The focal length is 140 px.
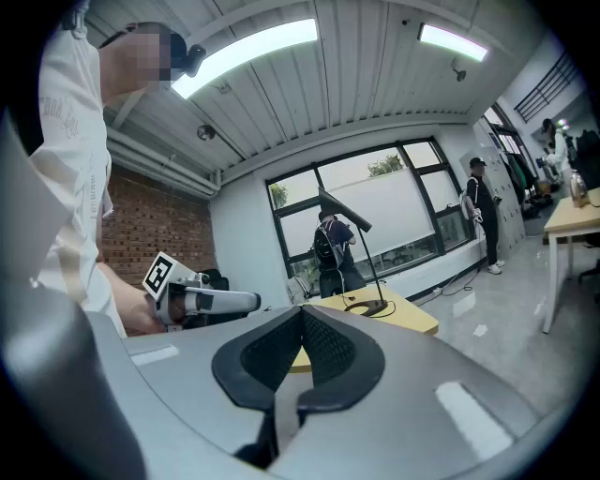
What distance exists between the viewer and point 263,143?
194.9 centimetres

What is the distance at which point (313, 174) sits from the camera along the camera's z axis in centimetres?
232.3

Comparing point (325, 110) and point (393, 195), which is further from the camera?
point (393, 195)

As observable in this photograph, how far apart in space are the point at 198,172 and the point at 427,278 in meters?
3.85

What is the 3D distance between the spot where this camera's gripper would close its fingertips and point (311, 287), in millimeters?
2365

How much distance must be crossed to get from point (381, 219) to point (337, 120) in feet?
5.57

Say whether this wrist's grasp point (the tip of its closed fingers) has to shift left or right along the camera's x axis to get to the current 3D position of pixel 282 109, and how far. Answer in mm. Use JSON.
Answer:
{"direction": "left", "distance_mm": 247}

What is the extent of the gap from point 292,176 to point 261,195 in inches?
26.66

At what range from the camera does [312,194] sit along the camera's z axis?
229.5cm

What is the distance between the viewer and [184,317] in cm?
15.5

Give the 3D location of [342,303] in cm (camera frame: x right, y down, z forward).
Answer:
(23.2, 38.0, 76.2)

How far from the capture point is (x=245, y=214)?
2174 millimetres

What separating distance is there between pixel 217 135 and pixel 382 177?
259.0 centimetres

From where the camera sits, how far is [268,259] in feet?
6.66

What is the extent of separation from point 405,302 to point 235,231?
7.530 ft

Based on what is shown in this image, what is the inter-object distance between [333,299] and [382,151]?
8.736 feet

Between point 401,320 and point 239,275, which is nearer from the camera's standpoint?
point 401,320

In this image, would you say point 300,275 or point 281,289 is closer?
point 281,289

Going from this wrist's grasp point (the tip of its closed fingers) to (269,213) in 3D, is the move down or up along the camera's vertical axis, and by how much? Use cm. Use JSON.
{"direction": "up", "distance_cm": 44.7}

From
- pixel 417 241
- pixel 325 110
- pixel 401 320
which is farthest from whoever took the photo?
pixel 417 241

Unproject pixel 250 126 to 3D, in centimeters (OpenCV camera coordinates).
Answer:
(-69.5, -149.9, 155.8)

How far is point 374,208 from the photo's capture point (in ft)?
6.87

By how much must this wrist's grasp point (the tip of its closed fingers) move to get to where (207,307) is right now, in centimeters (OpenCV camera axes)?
(-12.0, 4.0, 5.1)

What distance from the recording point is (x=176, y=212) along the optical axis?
1.61 m

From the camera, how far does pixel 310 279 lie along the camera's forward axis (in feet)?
7.67

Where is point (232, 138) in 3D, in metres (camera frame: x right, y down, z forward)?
(-0.980, -1.400, 1.644)

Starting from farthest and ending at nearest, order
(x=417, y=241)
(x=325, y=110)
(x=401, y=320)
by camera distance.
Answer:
(x=417, y=241), (x=325, y=110), (x=401, y=320)
